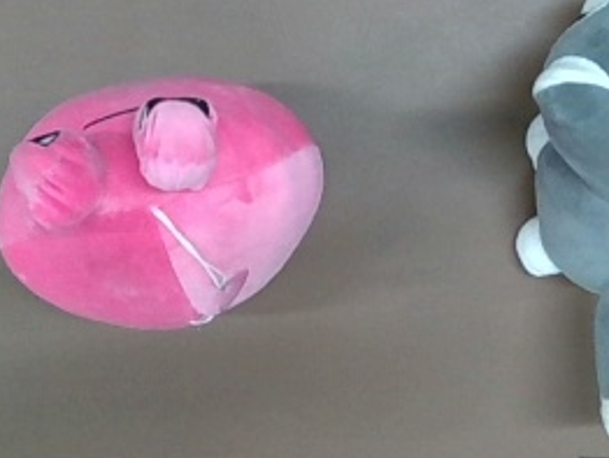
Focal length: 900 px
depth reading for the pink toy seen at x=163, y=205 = 0.465 m
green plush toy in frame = nope
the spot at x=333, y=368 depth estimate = 0.625 m
